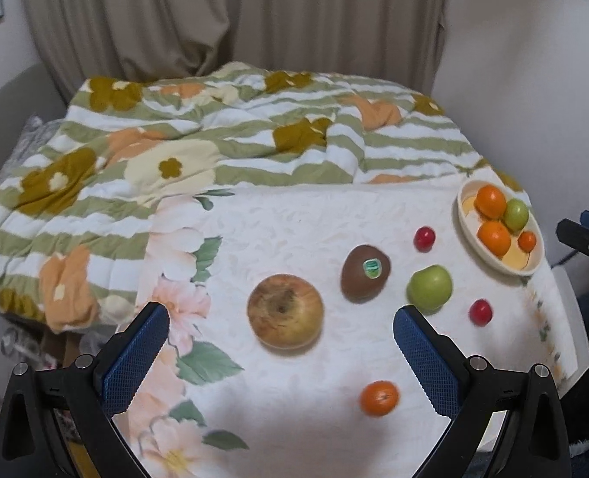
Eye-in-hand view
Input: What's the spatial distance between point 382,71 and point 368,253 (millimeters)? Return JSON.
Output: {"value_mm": 1433}
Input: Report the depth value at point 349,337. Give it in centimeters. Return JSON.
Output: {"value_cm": 26.8}
